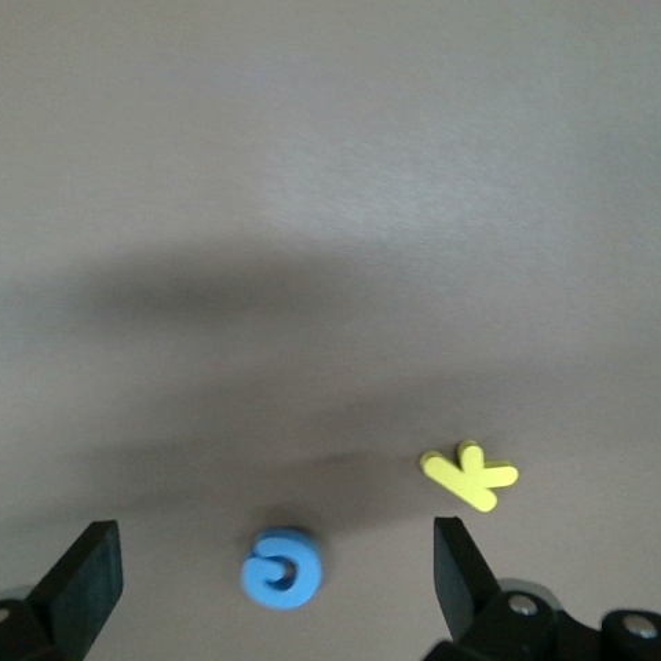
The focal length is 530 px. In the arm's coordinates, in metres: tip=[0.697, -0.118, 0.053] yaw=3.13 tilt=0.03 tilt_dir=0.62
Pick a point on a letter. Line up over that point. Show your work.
Letter: pixel (280, 568)
Going straight down, the gripper lands at: (287, 462)
Offset right in the picture: about -0.004 m
Offset up in the picture: about -0.043 m
Picture right, in the arm's axes = (cos(yaw), sin(yaw)) = (cos(3.13), sin(3.13)) = (-1.000, 0.012)
Picture up, in the arm's axes = (-sin(yaw), cos(yaw)) = (-0.012, -1.000)
Move = offset right * picture right + offset up * picture up = -0.004 * (-1.000, 0.012) + (-0.043) * (-0.012, -1.000) = (0.005, 0.043) m
New position = tip + move = (0.697, -0.118) + (0.005, 0.043) = (0.702, -0.075) m
Distance to move = sqrt(0.005^2 + 0.043^2) = 0.043 m
Lined up already (within 0.02 m)? 0.043 >= 0.02, so no
